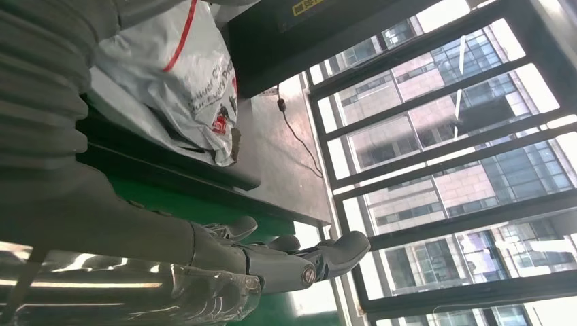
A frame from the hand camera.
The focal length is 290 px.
How far off is the spot at pixel 290,50 from whoever took this picture? Give it in centimeters. Just the number.
Answer:
41.8
Which is further off, the spot at pixel 282,67 or the spot at pixel 94,149?
Answer:
spot at pixel 282,67
I'd like to know the distance between the spot at pixel 94,149 and the spot at pixel 301,43. Give it in centimeters. Just the number.
Answer:
29.2
I'd like the distance from the camera to the spot at pixel 331,18. Give it in centimeters. Just the number.
Answer:
39.5
Along the viewing direction, how far away is the spot at pixel 277,60? Give it in centimeters. Just the number.
Answer:
42.2
Checking: how far is the spot at pixel 299,231 from my camera right now? Give it in centimeters. Just the number.
Answer:
65.5
